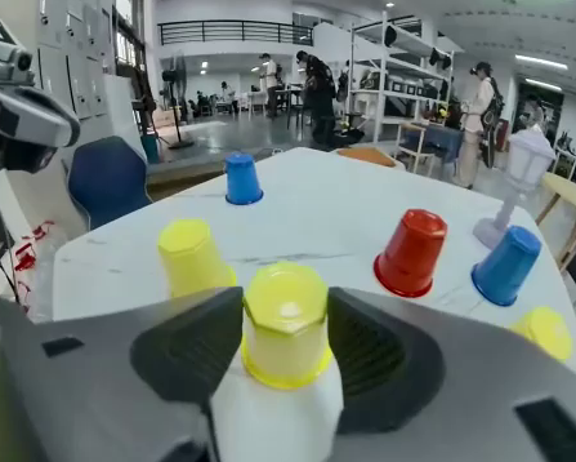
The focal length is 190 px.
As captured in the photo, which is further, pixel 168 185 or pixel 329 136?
pixel 329 136

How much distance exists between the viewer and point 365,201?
34.7cm

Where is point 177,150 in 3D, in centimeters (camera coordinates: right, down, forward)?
(-161.1, -110.7, 239.5)

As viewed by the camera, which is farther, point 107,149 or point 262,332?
point 107,149

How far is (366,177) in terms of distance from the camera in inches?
17.02

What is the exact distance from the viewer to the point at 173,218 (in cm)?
30.8

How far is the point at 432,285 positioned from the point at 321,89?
2.565 m

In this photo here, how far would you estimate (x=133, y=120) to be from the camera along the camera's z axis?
5.050 ft

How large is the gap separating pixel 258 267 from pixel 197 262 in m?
0.090

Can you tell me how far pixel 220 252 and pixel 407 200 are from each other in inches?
13.74

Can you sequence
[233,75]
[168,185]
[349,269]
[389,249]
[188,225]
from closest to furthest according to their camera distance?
1. [188,225]
2. [389,249]
3. [349,269]
4. [168,185]
5. [233,75]

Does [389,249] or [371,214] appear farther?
[371,214]

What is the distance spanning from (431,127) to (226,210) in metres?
2.754

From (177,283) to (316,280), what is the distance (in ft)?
0.410

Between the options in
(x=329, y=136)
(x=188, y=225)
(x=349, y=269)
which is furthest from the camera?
(x=329, y=136)

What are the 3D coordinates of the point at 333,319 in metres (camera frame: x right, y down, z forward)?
(0.025, 0.049, 0.105)

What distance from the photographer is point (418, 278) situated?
18.1 cm

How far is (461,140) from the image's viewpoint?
1753 millimetres

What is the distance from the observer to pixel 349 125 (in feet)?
7.242

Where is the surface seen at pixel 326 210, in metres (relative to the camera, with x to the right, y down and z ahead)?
(0.066, -0.033, 0.326)

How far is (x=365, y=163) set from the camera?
508 millimetres

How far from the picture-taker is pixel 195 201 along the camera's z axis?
1.150 feet

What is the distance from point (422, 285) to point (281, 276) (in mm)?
168
